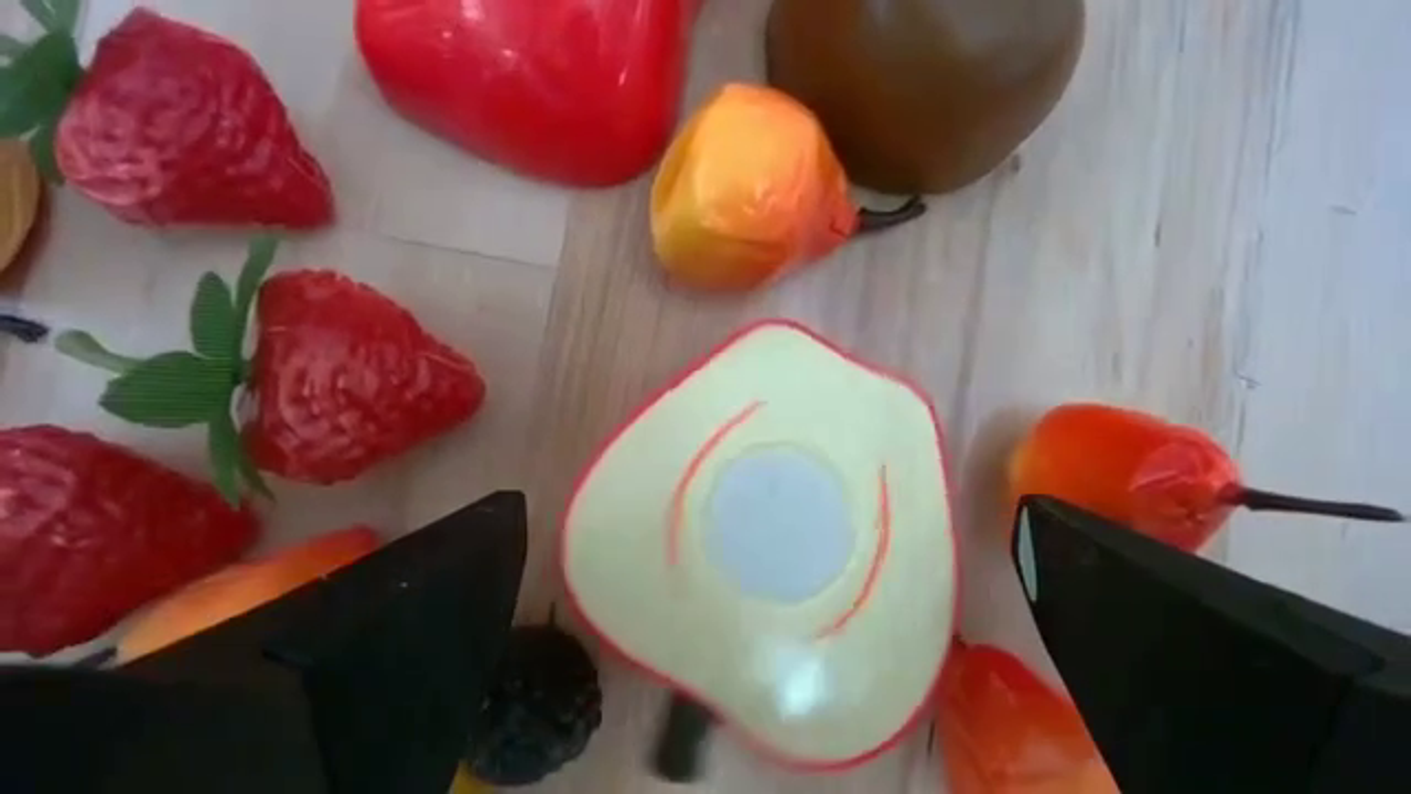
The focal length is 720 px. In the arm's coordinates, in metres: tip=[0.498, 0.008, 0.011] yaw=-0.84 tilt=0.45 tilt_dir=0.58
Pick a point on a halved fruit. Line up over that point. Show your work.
Halved fruit: at (759, 541)
Where the gripper would land: (775, 520)
Gap right in the picture ≈ -0.003 m
Gap up in the picture ≈ -0.002 m
Picture right, in the arm's axes = (cos(yaw), sin(yaw)) = (cos(-0.84), sin(-0.84)) = (0.667, -0.745)
Picture up, in the arm's axes = (-sin(yaw), cos(yaw)) = (0.745, 0.667)
Move = gap right × picture right + gap up × picture up = -0.003 × (0.667, -0.745) + (-0.002) × (0.745, 0.667) = (-0.003, 0.001) m
New position = tip + move = (0.498, 0.008) + (-0.003, 0.001) = (0.495, 0.009) m
Length of the move = √((-0.003)² + 0.001²) = 0.003 m
Lined up before the move (within 0.02 m)? 0.003 < 0.02, so yes
